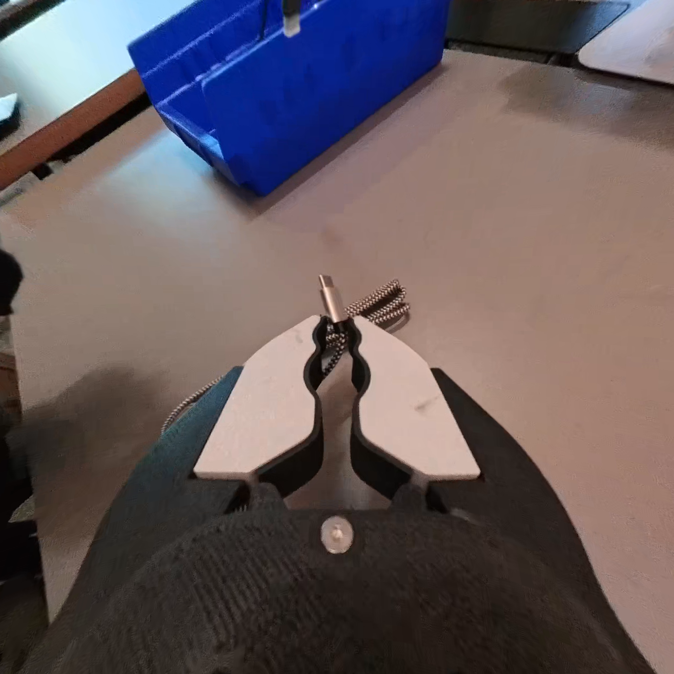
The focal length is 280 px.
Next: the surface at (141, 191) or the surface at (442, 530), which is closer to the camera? The surface at (442, 530).
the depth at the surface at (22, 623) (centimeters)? 20.3 cm.
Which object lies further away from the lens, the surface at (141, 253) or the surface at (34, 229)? The surface at (34, 229).
